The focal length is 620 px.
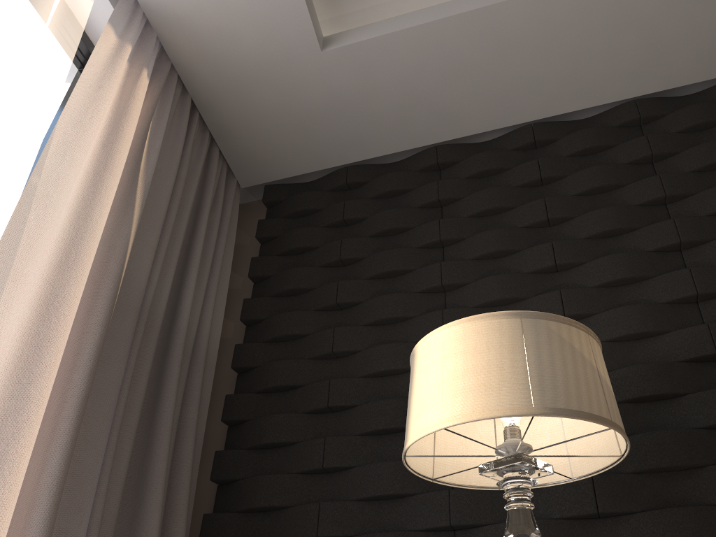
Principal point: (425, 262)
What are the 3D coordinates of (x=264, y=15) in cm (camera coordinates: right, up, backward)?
(-54, 84, -208)

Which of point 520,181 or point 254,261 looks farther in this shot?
point 254,261

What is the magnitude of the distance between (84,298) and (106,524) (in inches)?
22.8

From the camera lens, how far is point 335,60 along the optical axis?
223 centimetres

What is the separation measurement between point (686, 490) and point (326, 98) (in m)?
1.79

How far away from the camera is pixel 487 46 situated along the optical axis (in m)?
2.19

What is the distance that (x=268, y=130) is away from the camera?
98.3 inches

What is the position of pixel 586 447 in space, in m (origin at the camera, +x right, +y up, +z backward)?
(0.37, -0.42, -1.41)

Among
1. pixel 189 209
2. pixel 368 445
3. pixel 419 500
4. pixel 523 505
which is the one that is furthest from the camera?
pixel 189 209

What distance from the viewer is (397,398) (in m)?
1.96

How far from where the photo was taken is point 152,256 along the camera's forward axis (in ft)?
6.26

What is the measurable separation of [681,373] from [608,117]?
3.59 feet

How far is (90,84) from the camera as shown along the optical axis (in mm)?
1769

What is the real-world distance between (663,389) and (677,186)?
747 mm

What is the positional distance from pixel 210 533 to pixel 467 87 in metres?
1.76

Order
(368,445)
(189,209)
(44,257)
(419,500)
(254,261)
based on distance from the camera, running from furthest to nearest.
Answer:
(254,261)
(189,209)
(368,445)
(419,500)
(44,257)

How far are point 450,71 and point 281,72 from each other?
2.05 ft

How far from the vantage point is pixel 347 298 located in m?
2.25

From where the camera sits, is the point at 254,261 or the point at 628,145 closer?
the point at 628,145

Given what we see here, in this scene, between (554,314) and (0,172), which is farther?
(0,172)

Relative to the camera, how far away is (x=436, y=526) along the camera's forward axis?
1706 millimetres

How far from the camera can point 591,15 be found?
2.10 metres

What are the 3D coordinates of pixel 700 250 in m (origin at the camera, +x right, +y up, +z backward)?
(0.88, 0.04, -1.97)
